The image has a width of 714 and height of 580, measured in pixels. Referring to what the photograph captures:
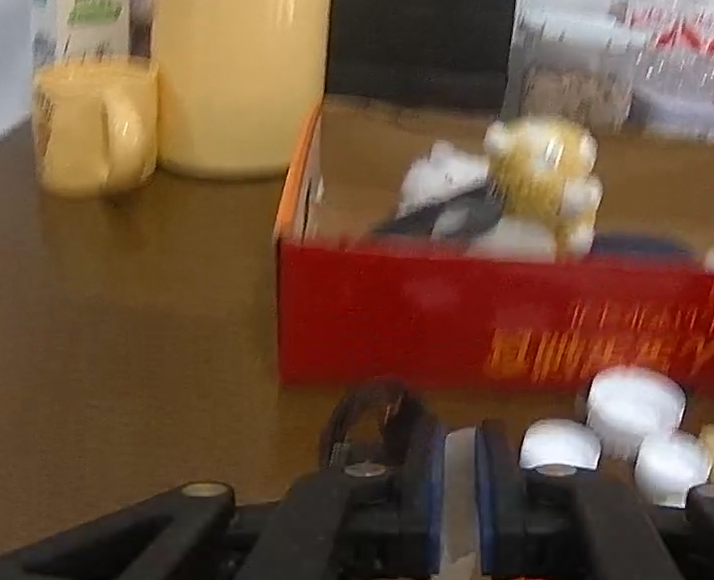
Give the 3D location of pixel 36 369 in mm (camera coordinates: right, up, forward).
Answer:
(-147, -37, 316)

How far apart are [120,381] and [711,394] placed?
27.0 centimetres

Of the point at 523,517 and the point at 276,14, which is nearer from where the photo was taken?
the point at 523,517

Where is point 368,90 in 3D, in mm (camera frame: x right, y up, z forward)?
(8, 182, 664)

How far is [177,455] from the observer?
0.276 metres

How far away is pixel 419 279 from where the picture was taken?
0.941 feet

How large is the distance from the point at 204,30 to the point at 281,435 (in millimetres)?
330

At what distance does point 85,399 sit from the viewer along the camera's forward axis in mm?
302

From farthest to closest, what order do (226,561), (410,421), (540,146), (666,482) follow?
(540,146), (410,421), (666,482), (226,561)

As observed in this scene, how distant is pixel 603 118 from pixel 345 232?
0.318 m

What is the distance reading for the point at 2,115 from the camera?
2.574ft

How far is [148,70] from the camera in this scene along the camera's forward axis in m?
0.528

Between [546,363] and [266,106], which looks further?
[266,106]

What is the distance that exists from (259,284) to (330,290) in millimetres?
120

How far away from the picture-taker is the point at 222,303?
38.3 cm

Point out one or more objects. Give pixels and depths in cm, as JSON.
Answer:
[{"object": "yellow mug", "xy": [94, 126], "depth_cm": 47.7}]

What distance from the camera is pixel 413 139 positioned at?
492mm

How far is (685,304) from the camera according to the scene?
11.53 inches
